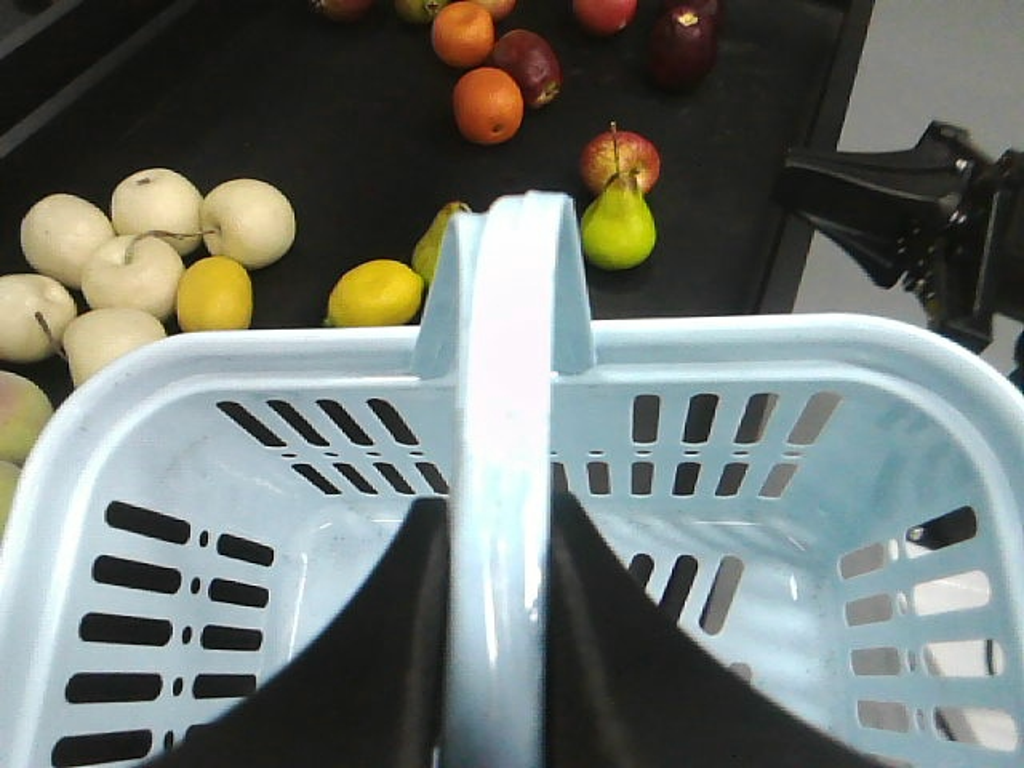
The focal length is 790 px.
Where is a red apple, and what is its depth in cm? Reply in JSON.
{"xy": [616, 151], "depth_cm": 74.7}
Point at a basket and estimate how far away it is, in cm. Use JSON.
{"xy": [805, 480], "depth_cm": 28.2}
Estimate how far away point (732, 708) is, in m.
0.068
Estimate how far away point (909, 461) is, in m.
0.223
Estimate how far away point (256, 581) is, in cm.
32.8
